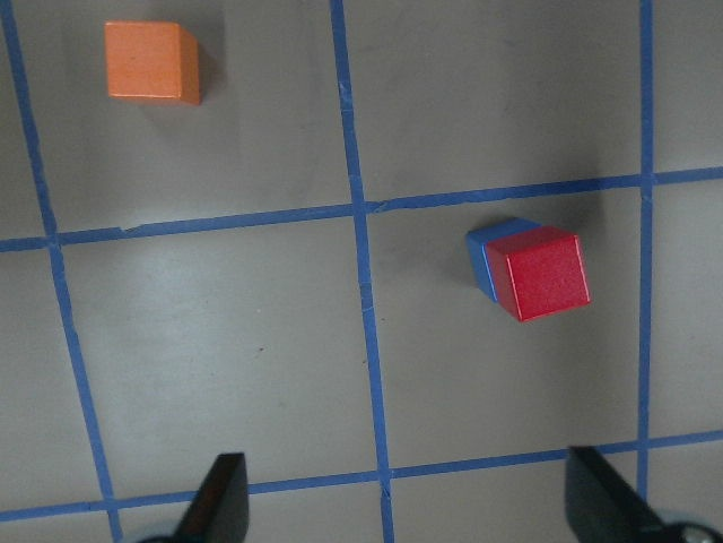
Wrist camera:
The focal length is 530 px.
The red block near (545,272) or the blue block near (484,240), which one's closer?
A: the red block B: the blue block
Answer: A
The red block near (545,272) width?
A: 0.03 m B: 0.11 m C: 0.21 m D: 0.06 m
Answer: D
